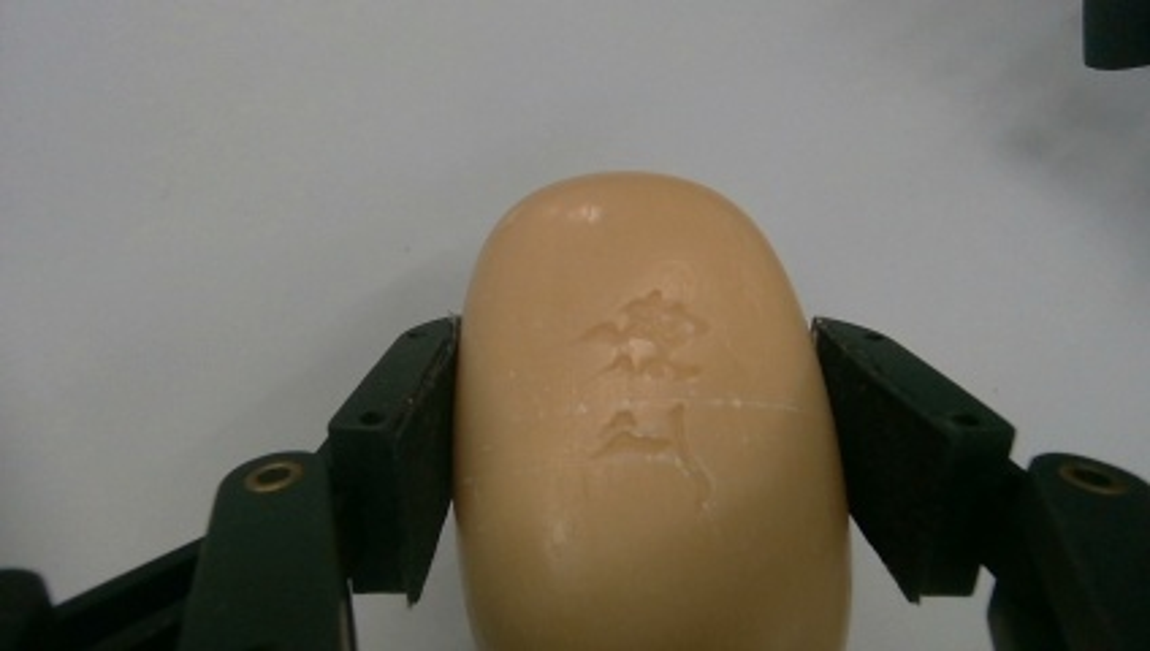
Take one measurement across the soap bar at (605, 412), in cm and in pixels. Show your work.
True span ≈ 5.4 cm
Opposite edges: (457, 412), (828, 412)
Apparent span = 828 − 457 = 371 px
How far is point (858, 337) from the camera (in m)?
0.091
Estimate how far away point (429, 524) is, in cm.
7.9
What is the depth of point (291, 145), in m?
0.195
